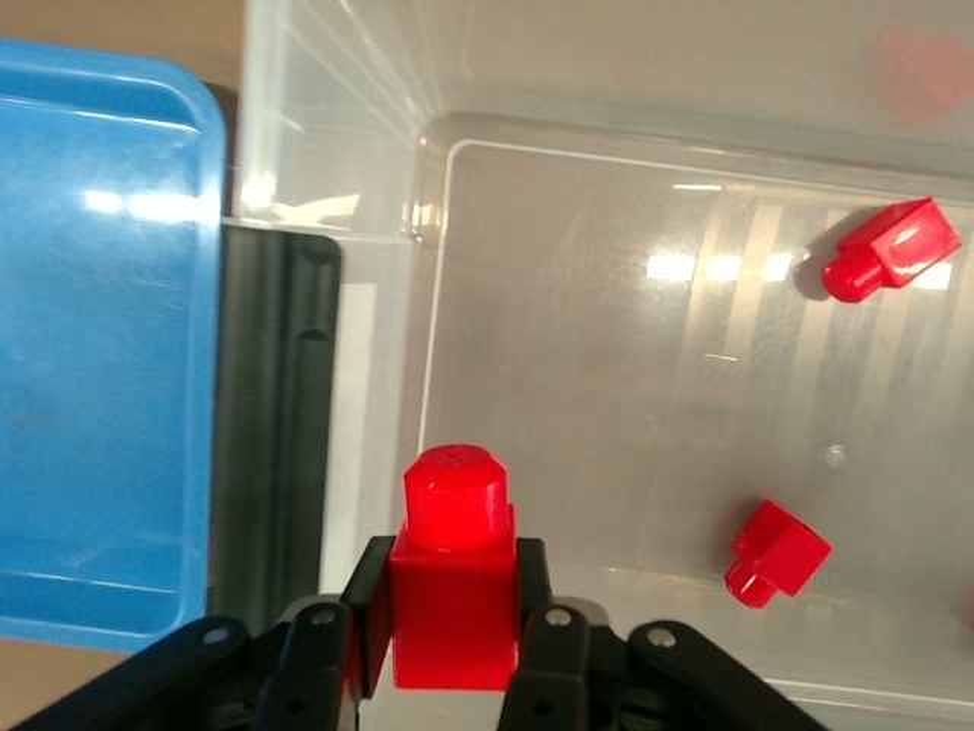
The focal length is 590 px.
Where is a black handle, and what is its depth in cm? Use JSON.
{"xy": [276, 428], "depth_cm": 17.8}
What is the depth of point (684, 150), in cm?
31.7
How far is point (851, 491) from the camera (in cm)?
35.2
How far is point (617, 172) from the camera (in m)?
0.32
